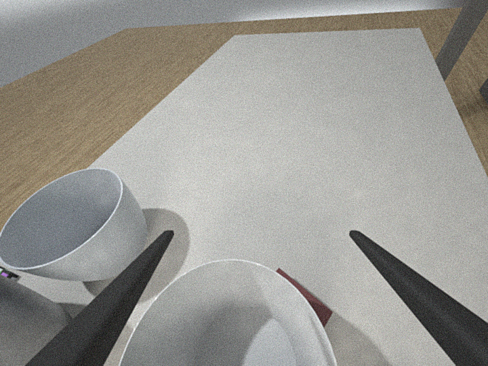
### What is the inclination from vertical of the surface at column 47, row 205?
Approximately 3°.

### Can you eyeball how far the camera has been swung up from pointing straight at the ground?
Approximately 41°.

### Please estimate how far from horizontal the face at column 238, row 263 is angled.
Approximately 86°.

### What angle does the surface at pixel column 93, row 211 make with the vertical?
Approximately 15°.

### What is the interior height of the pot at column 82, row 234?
Approximately 0.11 metres.

